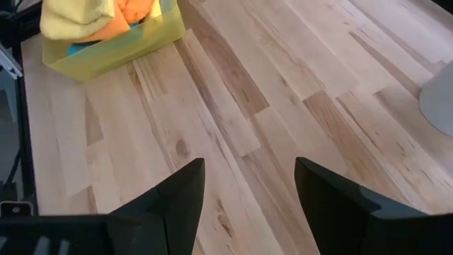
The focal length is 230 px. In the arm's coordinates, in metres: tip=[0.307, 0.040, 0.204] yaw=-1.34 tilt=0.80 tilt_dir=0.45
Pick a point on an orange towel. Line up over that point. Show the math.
Orange towel: pixel (117, 27)
Where the gripper would land: (274, 206)
Error right in the image ≈ -0.231 m
Error up in the image ≈ 0.274 m
Image right, in the arm's axes = (cos(yaw), sin(yaw)) = (cos(-1.34), sin(-1.34)) = (0.229, -0.973)
Image up, in the arm's axes = (-sin(yaw), cos(yaw)) = (0.973, 0.229)
Move = error right · image right + error up · image up = -0.231 · (0.229, -0.973) + 0.274 · (0.973, 0.229) = (0.214, 0.288) m
New position = tip + move = (0.307, 0.040) + (0.214, 0.288) = (0.521, 0.328) m
Distance to move = √(0.214² + 0.288²) = 0.359 m
Lined up already (within 0.02 m)? 0.359 ≥ 0.02, so no
